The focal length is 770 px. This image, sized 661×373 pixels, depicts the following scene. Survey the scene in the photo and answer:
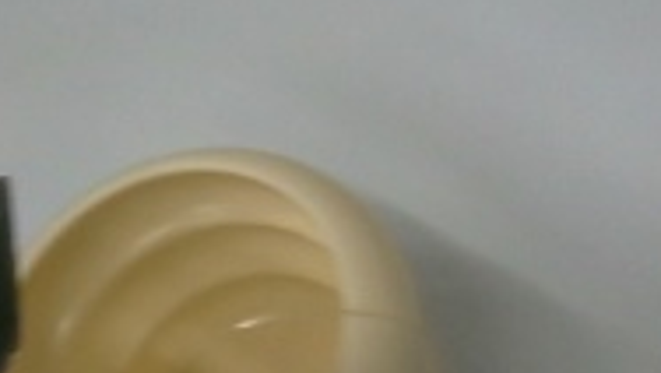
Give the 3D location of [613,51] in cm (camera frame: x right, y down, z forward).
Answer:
(10.4, -5.0, 29.0)

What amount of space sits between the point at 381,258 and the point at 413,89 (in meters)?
0.152

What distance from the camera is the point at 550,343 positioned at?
0.239 metres

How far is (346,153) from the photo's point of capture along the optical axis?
292 mm

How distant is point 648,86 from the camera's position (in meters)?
0.279

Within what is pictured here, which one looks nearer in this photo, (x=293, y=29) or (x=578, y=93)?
(x=578, y=93)

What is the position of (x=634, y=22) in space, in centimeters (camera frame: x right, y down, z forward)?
(11.3, -6.1, 29.5)

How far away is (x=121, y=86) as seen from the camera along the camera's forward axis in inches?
13.29

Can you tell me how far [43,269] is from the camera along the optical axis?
176 mm

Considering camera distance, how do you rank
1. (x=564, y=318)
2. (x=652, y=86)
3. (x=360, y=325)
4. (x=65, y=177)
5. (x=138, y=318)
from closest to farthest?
(x=360, y=325) → (x=138, y=318) → (x=564, y=318) → (x=652, y=86) → (x=65, y=177)

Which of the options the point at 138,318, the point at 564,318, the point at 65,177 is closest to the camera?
the point at 138,318

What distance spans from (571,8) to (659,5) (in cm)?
3.1

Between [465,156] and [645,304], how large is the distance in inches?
3.03

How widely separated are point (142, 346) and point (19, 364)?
0.055 m

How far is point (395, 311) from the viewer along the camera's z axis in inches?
6.05

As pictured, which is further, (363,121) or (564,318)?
(363,121)

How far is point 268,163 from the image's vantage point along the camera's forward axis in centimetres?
17.6

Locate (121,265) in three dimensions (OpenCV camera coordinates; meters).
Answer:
(-0.055, 0.021, 0.198)

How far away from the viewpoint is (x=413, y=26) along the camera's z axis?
31.8 centimetres

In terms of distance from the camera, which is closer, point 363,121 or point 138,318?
point 138,318

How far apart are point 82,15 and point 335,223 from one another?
0.847 ft

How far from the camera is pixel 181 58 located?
338mm

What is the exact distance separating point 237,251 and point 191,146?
11.6 centimetres
